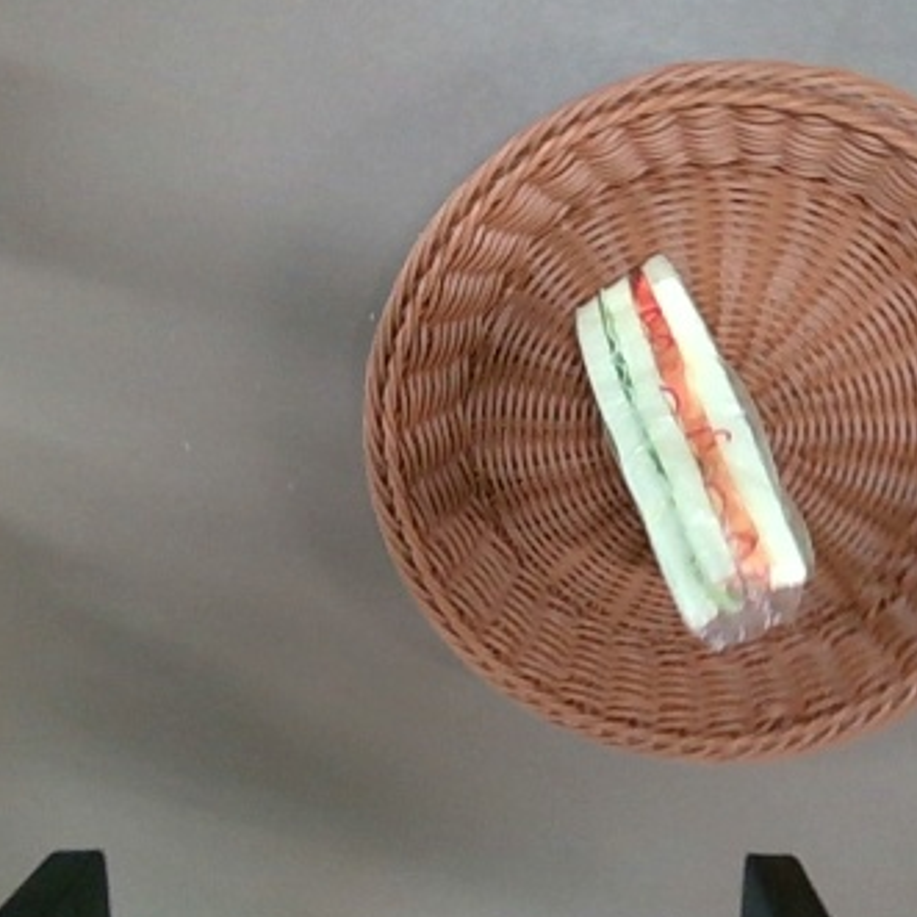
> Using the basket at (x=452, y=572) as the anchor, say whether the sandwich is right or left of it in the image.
right
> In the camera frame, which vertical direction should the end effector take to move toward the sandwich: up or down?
up
